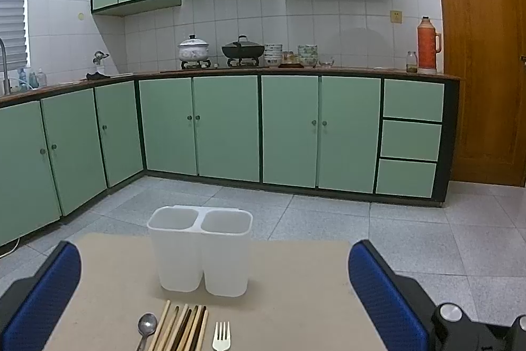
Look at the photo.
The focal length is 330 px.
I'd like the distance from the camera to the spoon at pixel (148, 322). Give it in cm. I'd say 41.0 cm.
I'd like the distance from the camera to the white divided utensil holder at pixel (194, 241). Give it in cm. I'd say 44.7 cm.
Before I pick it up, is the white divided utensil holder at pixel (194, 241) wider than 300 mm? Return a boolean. False
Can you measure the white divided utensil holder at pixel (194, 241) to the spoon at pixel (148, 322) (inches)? Best guess: 5.4 in.
